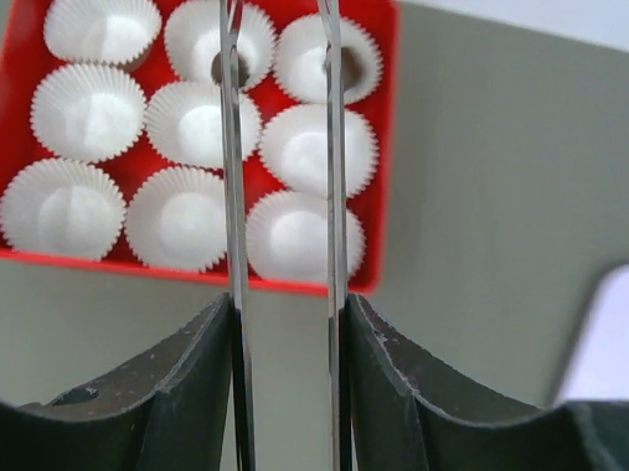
[request] I'd like to know how much farther pixel x=567, y=319 is than pixel x=13, y=234 from where the camera is.
[reply] By about 52 millimetres.
[request] I'd like to know how much farther pixel x=612, y=310 is than pixel x=214, y=369 from where the camera is.
[reply] By about 253 millimetres.
[request] Estimate the distance that separates pixel x=13, y=234 and pixel x=214, y=369.
[reply] About 268 millimetres, straight-line.
[request] Is it the case that pixel x=77, y=396 lies farther from the camera than pixel x=437, y=275?
[reply] no
[request] How far into the scene is pixel x=182, y=154, counting from the camera?
[reply] About 325 millimetres from the camera.
